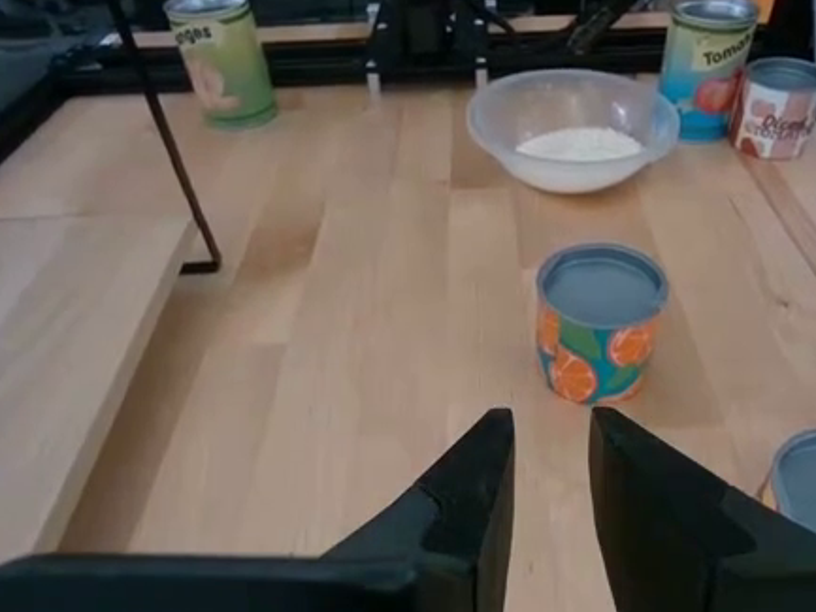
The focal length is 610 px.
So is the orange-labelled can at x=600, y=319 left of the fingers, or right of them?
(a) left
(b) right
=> b
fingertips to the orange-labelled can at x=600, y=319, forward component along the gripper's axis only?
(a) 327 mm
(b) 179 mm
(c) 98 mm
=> b
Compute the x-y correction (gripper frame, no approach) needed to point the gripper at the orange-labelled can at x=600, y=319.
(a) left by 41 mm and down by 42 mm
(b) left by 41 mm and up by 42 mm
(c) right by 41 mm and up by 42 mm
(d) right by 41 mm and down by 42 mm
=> d
